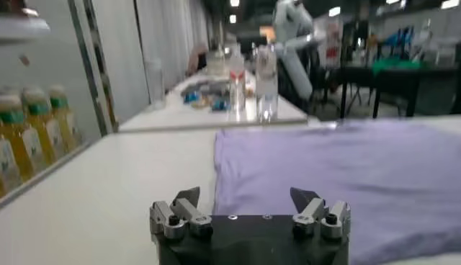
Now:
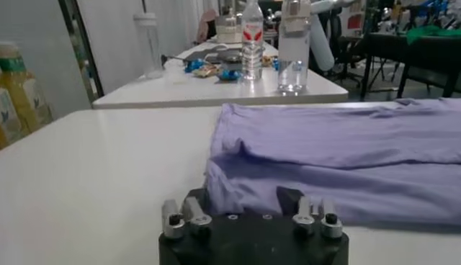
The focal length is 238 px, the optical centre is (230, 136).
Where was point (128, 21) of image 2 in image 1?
[127, 57]
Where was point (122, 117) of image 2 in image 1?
[144, 138]
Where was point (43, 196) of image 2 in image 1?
[111, 183]
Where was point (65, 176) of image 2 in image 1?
[119, 173]
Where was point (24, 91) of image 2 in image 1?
[67, 122]
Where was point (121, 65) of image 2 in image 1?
[120, 96]
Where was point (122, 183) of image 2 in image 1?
[157, 175]
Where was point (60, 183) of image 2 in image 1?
[118, 177]
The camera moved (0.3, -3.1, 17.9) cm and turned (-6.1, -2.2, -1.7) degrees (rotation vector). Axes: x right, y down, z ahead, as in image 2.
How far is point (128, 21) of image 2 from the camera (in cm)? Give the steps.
Match in image 1: (127, 57)
Lens distortion: small
Corrected for the turn = (127, 57) rotated by (6.1, 2.2, 1.7) degrees = (136, 26)
Shift in x = 136 - 128 = 8 px, too small to triangulate
Estimated depth ≈ 222.0 cm
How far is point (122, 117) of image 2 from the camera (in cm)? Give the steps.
Match in image 1: (144, 138)
Lens distortion: small
Corrected for the turn = (144, 138) rotated by (6.1, 2.2, 1.7) degrees = (154, 110)
Shift in x = 154 - 122 = 32 px
Pixels from centre = 154 - 230 = -76 px
Depth = (focal length × move right - pixels from centre × move ahead) / shift = (238 × 0.3 - (-76) × 17.9) / 32 = (71.4 - (-1360.4)) / 32 = 1431.8 / 32 = 44.7 cm
